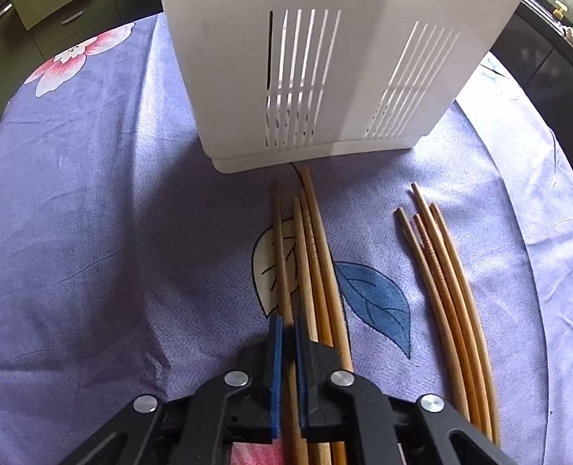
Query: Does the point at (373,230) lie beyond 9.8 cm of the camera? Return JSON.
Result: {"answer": true}
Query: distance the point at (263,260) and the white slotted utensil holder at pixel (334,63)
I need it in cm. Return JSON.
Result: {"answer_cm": 9.5}
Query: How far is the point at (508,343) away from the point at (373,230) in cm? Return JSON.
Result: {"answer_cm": 11.6}
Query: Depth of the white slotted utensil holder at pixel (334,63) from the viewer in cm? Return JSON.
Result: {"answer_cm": 9.5}
